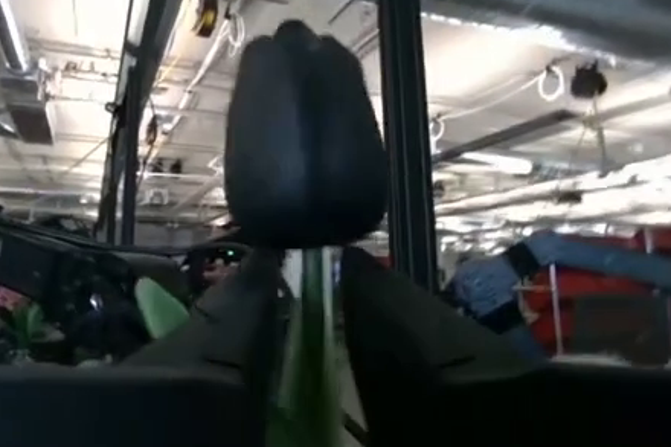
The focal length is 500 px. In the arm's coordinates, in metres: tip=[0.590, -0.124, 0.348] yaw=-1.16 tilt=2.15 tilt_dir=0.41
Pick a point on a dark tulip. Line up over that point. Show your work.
Dark tulip: at (295, 159)
Spot straight below the gripper: (315, 363)
Error right in the image ≈ -0.005 m
Error up in the image ≈ -0.015 m (measured in the arm's xy plane; from this camera angle, the point appears above the landing spot)
Image right, in the arm's axes = (cos(yaw), sin(yaw)) = (cos(-1.16), sin(-1.16)) = (0.399, -0.917)
Image up, in the arm's axes = (-sin(yaw), cos(yaw)) = (0.917, 0.399)
Move = error right × image right + error up × image up = -0.005 × (0.399, -0.917) + (-0.015) × (0.917, 0.399) = (-0.016, -0.001) m
New position = tip + move = (0.590, -0.124) + (-0.016, -0.001) = (0.574, -0.125) m
Distance to move = √((-0.016)² + (-0.001)²) = 0.016 m
Lined up to begin with (within 0.02 m)? 0.016 < 0.02, so yes
